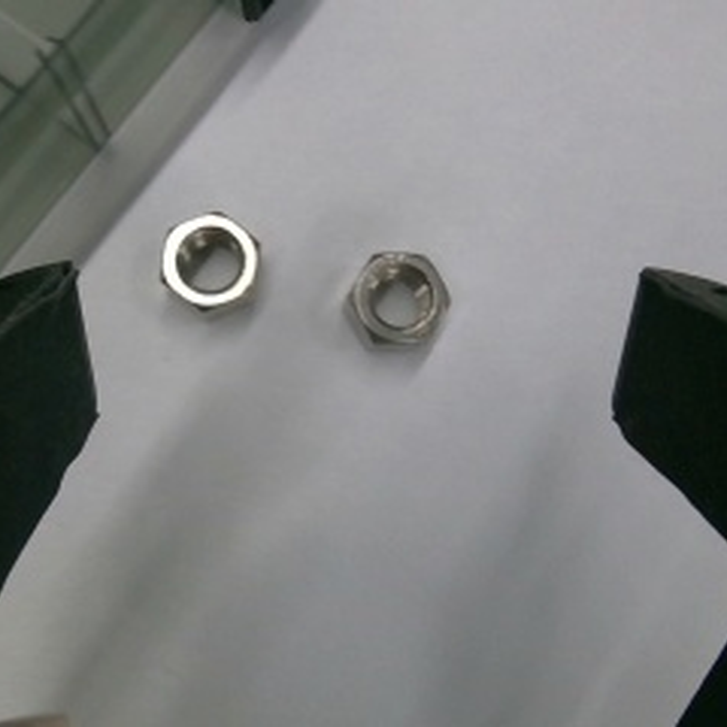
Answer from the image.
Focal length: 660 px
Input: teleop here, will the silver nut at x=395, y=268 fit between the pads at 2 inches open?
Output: yes
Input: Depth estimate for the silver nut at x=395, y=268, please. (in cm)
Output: 14.8 centimeters
